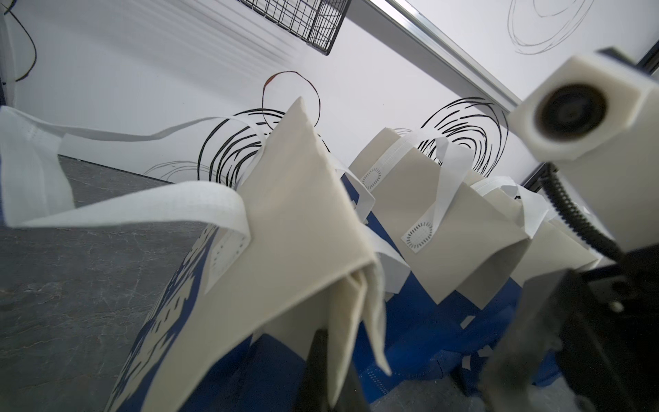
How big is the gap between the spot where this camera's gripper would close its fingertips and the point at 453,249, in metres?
0.127

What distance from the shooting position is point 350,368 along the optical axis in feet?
0.229

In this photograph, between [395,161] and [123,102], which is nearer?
[395,161]

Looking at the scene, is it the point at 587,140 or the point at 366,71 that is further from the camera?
the point at 366,71

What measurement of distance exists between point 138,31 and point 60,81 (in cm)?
14.1

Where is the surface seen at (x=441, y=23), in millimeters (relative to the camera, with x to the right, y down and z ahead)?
(216, -329, 435)

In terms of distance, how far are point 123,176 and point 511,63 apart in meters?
0.814

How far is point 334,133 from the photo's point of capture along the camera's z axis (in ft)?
1.700

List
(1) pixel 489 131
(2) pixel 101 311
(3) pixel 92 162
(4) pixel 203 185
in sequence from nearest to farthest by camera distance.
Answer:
(4) pixel 203 185 → (2) pixel 101 311 → (3) pixel 92 162 → (1) pixel 489 131

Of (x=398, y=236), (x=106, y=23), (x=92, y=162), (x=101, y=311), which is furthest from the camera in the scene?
(x=92, y=162)

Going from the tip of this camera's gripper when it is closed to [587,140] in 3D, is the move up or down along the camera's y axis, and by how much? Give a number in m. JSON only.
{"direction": "up", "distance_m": 0.076}

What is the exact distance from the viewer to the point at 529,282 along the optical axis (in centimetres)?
11.0

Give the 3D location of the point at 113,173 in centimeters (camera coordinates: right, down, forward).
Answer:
(-36.5, -5.6, 39.2)

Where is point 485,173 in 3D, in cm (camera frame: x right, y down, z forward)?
(48.2, -9.9, 70.1)

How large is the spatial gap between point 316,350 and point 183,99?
18.67 inches

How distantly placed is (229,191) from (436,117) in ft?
1.930

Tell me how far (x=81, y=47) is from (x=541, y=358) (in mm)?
579

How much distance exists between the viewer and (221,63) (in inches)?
15.63

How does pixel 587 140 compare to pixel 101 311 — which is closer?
pixel 587 140

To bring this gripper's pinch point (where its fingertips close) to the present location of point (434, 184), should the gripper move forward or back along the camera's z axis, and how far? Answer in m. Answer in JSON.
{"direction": "forward", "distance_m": 0.113}

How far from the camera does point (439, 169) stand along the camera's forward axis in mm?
208

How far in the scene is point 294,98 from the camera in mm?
458

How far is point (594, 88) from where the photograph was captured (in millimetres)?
87

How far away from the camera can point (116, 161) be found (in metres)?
0.424

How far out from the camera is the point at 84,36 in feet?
1.106

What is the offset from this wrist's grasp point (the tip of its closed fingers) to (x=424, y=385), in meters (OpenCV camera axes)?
(0.147, 0.201, 0.253)

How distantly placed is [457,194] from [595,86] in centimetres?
10.8
